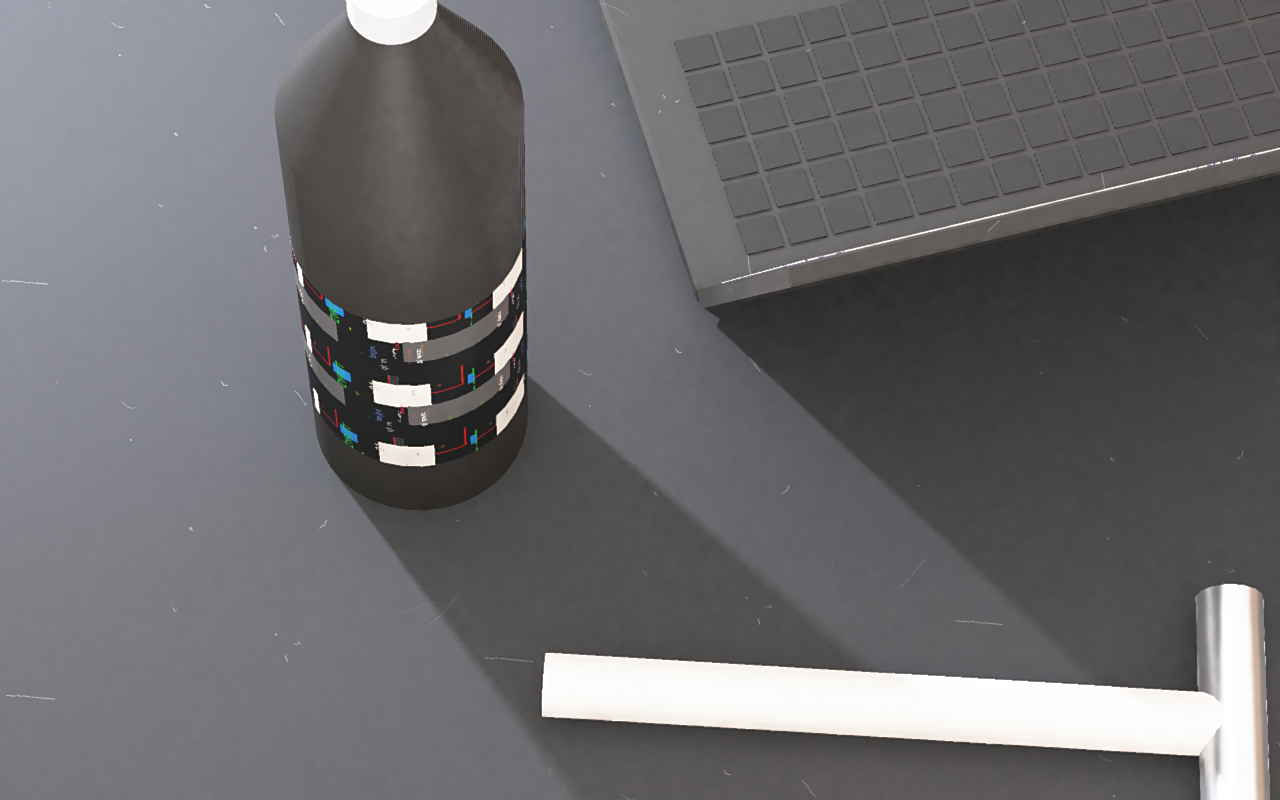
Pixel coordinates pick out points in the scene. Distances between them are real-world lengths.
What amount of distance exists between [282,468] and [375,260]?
0.206 m

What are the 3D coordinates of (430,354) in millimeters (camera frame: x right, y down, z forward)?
(-78, -17, 1264)

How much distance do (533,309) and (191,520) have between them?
0.170 m

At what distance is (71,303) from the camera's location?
1420 millimetres

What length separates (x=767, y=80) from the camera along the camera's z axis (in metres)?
1.465

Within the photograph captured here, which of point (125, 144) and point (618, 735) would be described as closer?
point (618, 735)

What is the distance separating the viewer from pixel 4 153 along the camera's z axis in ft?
4.769

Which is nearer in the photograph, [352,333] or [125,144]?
[352,333]

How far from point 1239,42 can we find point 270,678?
0.506m

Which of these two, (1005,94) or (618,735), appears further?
(1005,94)

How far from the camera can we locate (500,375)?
131.1cm

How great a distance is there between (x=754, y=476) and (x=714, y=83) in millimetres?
184

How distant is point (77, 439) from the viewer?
4.561 ft

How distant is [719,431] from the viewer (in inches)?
55.07

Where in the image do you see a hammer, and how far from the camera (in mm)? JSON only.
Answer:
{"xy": [964, 704], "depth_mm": 1317}

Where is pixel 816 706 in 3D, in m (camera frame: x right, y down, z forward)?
(0.069, 0.119, 1.317)

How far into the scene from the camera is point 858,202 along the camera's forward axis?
143.7 centimetres

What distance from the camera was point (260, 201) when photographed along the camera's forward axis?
56.90 inches
